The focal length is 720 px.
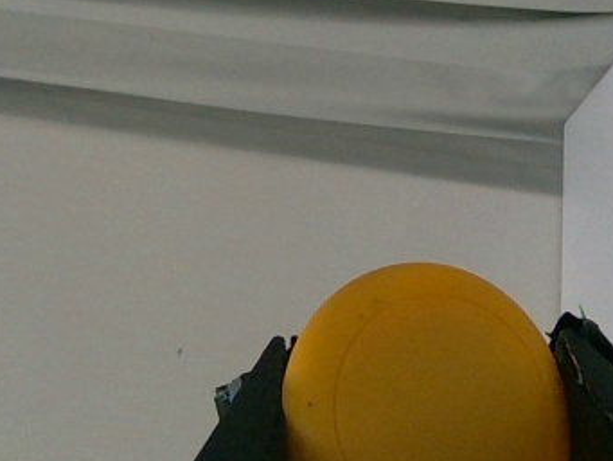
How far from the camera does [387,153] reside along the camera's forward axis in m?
0.856

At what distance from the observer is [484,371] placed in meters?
0.085

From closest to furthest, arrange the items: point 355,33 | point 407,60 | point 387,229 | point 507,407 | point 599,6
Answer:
point 507,407, point 599,6, point 355,33, point 407,60, point 387,229

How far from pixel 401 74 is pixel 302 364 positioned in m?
0.708

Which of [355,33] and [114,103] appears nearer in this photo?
[355,33]

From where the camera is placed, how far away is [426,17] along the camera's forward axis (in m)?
0.652

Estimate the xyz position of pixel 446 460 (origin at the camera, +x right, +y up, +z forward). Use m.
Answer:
(0.016, -0.026, 0.082)

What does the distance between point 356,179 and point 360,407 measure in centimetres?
76.1

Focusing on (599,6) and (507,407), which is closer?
(507,407)

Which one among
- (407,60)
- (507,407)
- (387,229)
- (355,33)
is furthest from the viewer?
(387,229)

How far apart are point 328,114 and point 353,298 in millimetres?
773

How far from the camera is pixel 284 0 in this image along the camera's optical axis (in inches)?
25.02

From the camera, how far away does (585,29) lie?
66.1 cm

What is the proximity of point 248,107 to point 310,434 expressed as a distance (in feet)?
2.565

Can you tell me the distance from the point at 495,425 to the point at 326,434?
0.020m

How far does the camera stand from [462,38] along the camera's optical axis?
26.67 inches

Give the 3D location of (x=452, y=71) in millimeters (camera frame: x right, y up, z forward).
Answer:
(155, 169, 747)

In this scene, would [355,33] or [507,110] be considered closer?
[355,33]

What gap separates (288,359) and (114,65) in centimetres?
74.2

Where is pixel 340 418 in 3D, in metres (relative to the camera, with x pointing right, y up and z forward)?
(0.004, -0.021, 0.083)

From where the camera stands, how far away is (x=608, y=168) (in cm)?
70.8

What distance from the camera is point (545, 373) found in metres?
0.088

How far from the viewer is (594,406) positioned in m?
0.082
